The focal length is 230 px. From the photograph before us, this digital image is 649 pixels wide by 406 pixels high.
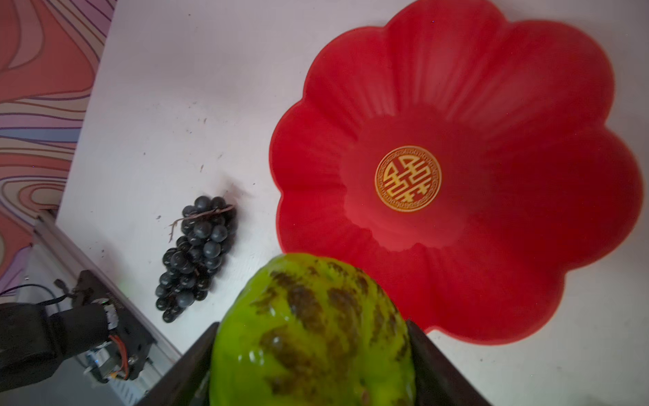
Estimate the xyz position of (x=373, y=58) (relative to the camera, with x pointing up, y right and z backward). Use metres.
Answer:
(0.124, 0.044, -0.214)

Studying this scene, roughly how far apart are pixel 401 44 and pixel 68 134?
0.66 m

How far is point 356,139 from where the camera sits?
9.75 inches

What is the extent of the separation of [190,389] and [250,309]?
2.6 centimetres

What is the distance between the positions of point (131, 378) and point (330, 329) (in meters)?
0.45

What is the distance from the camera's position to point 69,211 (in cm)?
42.6

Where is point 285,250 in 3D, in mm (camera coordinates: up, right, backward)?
(-41, -37, -213)

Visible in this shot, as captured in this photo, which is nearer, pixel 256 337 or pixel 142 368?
pixel 256 337

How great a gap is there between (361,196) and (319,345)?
192 millimetres

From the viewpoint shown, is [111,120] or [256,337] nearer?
[256,337]

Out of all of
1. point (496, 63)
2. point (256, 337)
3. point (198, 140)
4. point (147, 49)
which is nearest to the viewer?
point (256, 337)

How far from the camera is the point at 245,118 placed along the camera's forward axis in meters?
0.30

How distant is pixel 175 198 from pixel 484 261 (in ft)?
1.26

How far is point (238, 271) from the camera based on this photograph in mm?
291

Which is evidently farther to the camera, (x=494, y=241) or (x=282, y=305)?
(x=494, y=241)

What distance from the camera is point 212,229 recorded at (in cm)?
25.7

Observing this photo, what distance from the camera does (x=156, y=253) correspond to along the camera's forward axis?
0.34 metres

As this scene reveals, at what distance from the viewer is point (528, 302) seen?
16.2 cm

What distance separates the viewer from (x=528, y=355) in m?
0.20

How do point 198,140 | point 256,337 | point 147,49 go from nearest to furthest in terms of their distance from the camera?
1. point 256,337
2. point 198,140
3. point 147,49

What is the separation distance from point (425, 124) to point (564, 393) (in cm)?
23.1

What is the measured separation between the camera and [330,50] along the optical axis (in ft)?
0.69

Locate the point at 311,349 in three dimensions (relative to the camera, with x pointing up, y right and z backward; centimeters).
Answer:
(-3.6, -0.3, -6.1)
